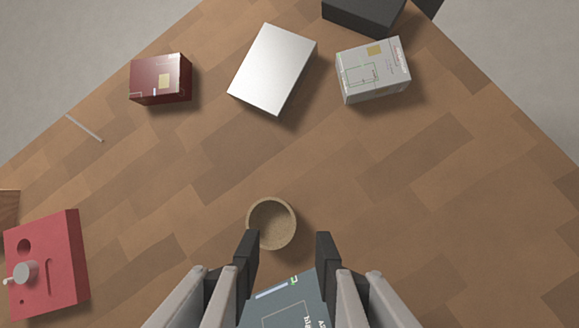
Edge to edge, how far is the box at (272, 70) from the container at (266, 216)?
3.6 inches
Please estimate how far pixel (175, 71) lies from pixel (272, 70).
5.0 inches
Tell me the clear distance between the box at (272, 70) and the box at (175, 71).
2.5 inches
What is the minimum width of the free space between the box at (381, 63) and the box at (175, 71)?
7.7 inches
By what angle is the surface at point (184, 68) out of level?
90°
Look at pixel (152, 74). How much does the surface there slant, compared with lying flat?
0°
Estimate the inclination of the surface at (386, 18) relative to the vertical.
90°
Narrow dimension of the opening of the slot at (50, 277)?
0.6 inches
